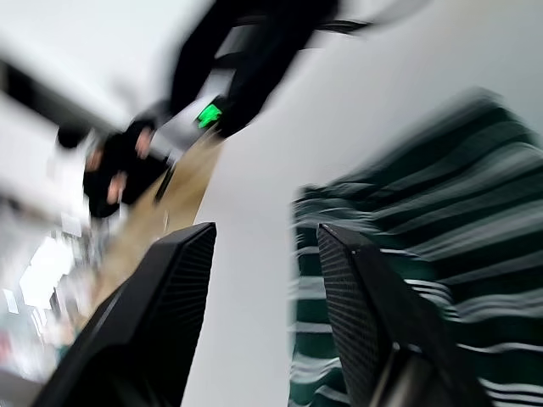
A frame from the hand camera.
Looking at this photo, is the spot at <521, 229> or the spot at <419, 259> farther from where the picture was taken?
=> the spot at <419, 259>
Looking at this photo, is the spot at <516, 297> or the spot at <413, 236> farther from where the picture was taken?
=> the spot at <413, 236>
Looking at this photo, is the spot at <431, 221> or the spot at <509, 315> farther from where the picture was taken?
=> the spot at <431, 221>
